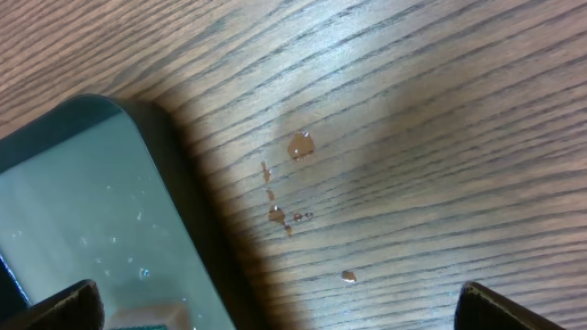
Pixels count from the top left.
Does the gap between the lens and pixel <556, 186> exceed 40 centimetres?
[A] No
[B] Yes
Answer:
A
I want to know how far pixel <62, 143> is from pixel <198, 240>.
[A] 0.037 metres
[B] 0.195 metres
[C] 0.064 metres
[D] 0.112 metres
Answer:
D
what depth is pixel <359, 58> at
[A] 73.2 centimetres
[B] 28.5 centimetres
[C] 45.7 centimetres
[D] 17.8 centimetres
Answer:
D
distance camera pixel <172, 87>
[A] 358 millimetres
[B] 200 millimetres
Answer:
B
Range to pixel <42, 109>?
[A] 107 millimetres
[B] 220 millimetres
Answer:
B
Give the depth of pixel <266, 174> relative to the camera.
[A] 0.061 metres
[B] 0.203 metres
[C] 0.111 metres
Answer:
B
